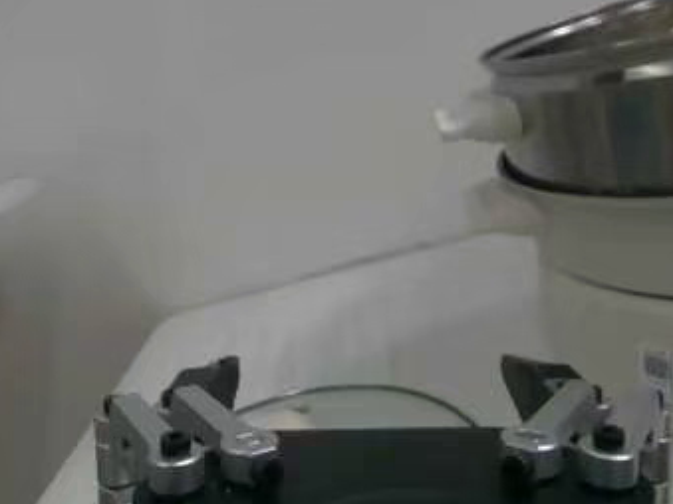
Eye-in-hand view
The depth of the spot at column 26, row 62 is 71.4 cm.
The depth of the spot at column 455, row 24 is 68.1 cm.
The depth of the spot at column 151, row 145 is 73.9 cm.
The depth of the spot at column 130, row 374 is 66.2 cm.
